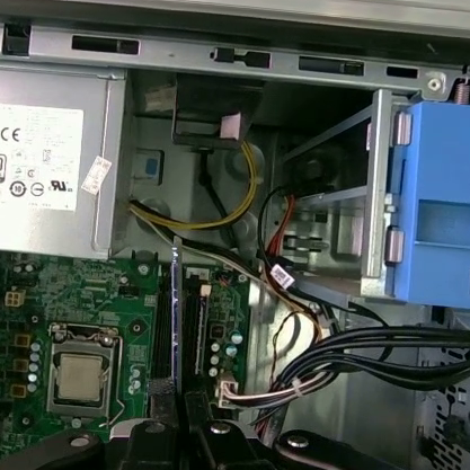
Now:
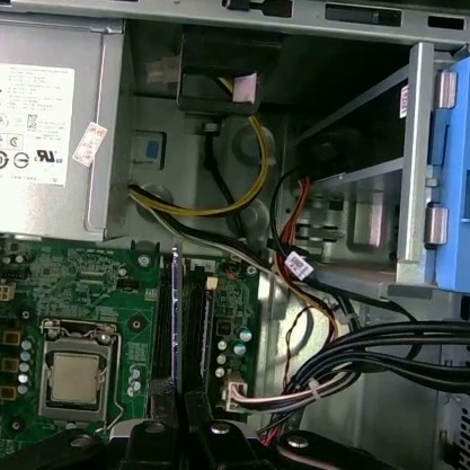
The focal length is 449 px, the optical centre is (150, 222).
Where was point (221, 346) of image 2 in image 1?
[214, 348]
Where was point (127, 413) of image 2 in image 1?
[128, 409]
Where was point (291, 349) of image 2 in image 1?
[278, 351]
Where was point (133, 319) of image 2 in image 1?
[134, 323]
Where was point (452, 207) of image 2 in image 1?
[407, 231]
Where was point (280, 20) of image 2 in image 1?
[260, 70]
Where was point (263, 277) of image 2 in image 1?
[253, 284]
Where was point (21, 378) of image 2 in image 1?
[31, 377]
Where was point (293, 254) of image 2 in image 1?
[277, 266]
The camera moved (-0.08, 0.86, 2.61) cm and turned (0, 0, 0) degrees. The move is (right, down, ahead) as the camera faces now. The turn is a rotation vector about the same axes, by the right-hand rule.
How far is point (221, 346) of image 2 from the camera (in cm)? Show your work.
Same point in image 1: (214, 348)
Lens distortion: small
With the camera's turn undone = (214, 348) rotated by (0, 0, 0) degrees = (214, 348)
Disparity in x = 214 - 221 = -7 px, too small to triangulate
Estimated depth: about 29.0 cm
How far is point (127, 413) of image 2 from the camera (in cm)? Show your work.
Same point in image 1: (128, 409)
Lens distortion: small
With the camera's turn undone = (128, 409) rotated by (0, 0, 0) degrees = (128, 409)
Disparity in y = 409 - 413 = -4 px, too small to triangulate
Estimated depth: about 29.8 cm
